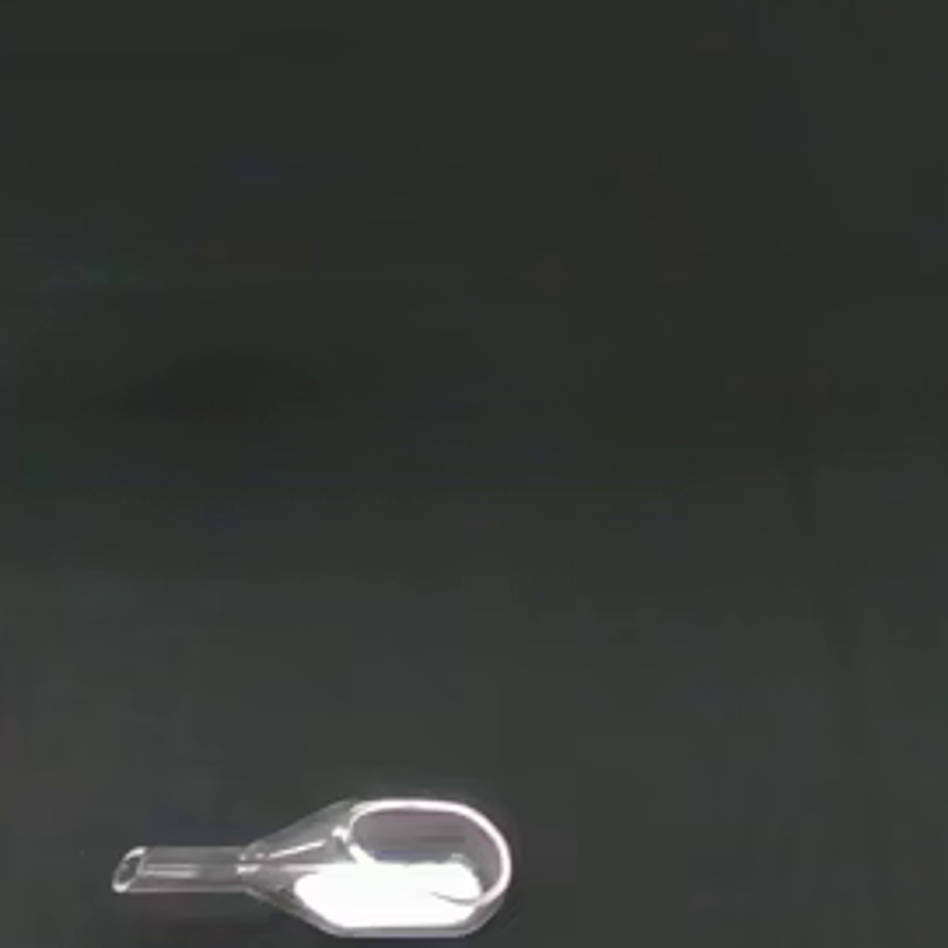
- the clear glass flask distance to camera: 58.9 cm
